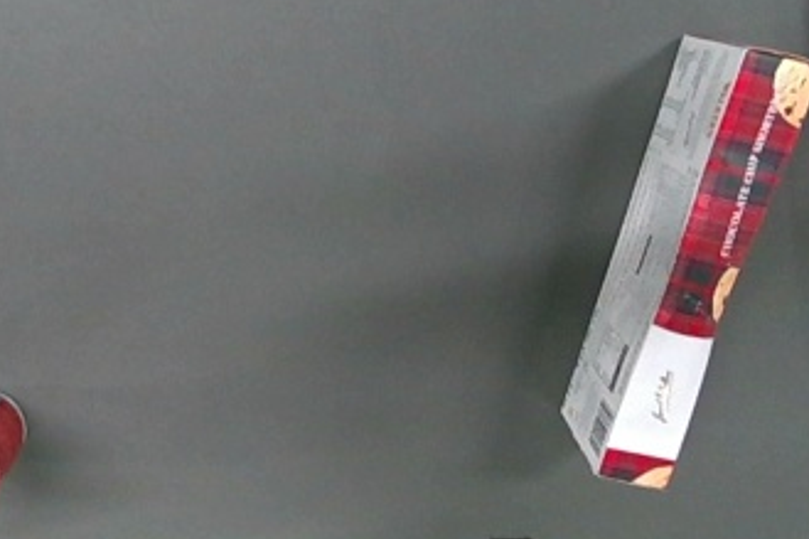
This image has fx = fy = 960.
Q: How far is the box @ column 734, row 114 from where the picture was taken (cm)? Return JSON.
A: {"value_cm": 45.5}
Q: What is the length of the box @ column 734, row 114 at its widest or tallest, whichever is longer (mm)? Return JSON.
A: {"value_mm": 228}
